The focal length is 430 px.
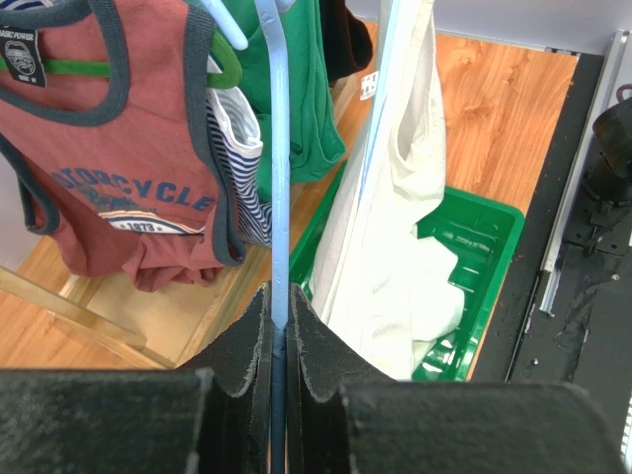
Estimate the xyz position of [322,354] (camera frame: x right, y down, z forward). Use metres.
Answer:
(0.001, 0.024, 0.086)

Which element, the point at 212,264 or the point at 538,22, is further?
the point at 538,22

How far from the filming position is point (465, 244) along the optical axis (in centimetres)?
60.0

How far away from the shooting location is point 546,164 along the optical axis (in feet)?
2.144

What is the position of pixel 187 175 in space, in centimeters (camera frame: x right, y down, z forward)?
(-13.0, -6.2, 42.3)

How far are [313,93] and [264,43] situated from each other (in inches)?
3.52

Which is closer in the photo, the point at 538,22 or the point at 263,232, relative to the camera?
the point at 263,232

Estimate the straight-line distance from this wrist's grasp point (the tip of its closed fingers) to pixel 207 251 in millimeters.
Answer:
320

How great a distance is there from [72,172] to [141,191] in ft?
0.274

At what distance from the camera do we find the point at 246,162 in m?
0.339

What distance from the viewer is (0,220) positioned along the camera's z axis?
632 millimetres

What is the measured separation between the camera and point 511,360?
1.763 feet

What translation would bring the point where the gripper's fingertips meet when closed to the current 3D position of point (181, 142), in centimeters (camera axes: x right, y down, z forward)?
(-10.2, -10.1, 20.7)

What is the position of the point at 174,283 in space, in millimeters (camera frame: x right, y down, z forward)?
(-214, 70, 627)

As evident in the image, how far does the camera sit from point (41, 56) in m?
0.321

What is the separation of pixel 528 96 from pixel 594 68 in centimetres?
12.1

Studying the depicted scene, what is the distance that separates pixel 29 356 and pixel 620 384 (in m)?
0.781

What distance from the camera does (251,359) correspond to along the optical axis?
0.269 ft

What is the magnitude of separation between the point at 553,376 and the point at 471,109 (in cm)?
41.7

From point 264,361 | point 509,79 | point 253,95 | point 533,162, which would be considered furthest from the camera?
point 509,79

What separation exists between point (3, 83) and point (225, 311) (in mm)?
354

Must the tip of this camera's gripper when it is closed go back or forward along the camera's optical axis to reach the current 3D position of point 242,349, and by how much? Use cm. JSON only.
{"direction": "back", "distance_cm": 6.2}

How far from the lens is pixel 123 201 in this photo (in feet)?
1.551

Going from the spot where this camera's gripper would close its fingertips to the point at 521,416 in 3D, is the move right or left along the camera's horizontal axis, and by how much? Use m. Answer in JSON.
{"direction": "right", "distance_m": 0.028}

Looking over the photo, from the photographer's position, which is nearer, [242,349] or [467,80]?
[242,349]

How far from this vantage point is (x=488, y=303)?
49.9 centimetres

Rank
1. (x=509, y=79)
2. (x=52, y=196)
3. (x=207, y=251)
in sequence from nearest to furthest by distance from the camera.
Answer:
(x=207, y=251) < (x=52, y=196) < (x=509, y=79)
